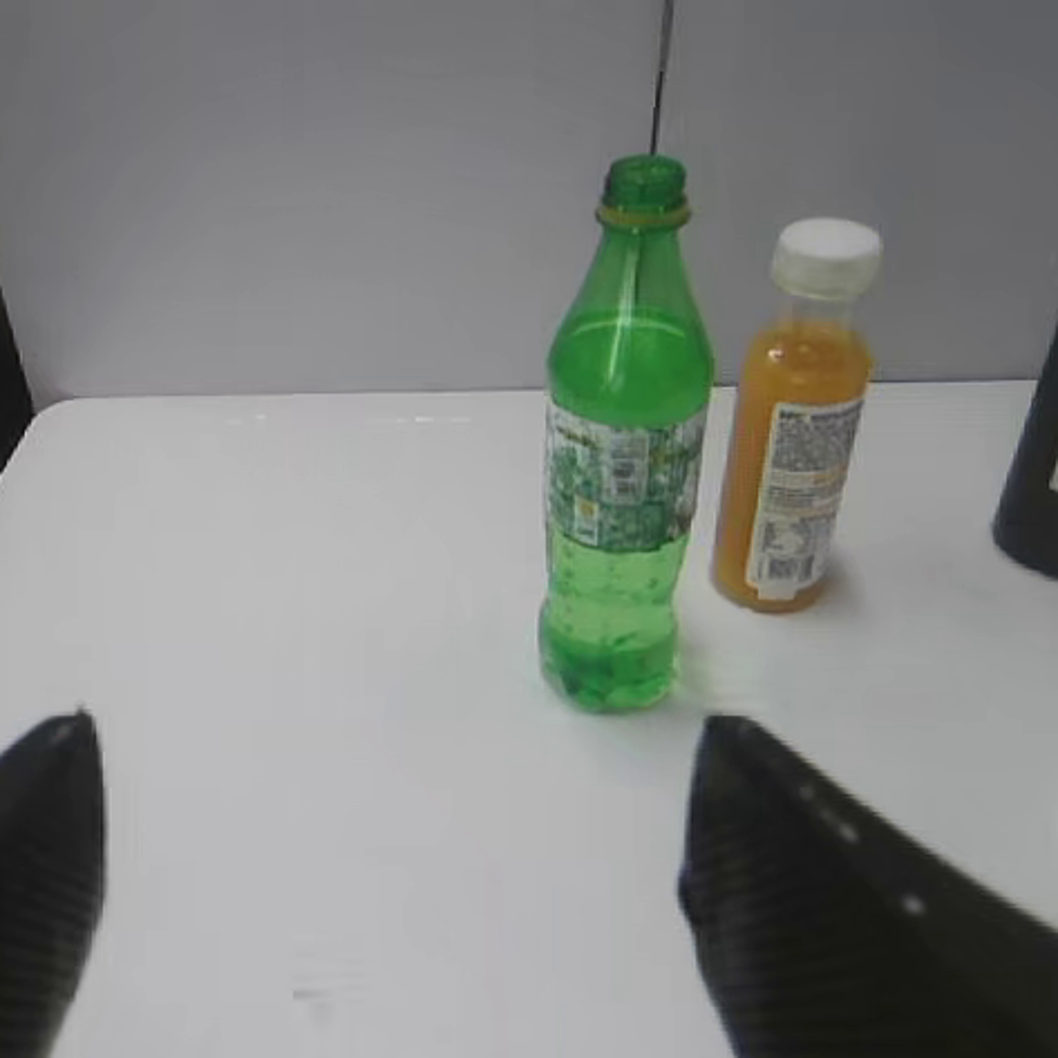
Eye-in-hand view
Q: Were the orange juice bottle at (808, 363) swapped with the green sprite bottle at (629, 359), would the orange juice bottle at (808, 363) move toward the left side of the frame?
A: Yes
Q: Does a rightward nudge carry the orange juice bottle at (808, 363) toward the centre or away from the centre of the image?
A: Away from the centre
